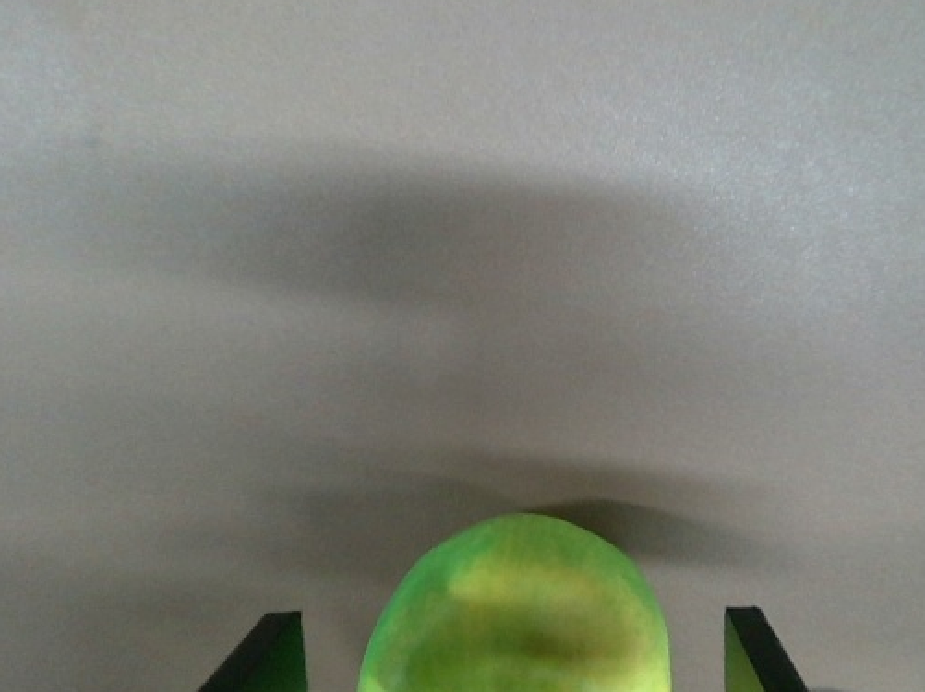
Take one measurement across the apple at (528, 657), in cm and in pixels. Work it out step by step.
Physical span ~ 7.5 cm
Edge pixels: (364, 657), (669, 657)
Span in the image = 669 - 364 = 305 px
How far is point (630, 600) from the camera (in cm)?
17.9
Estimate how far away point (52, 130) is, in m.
0.199
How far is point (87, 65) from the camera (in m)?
0.195
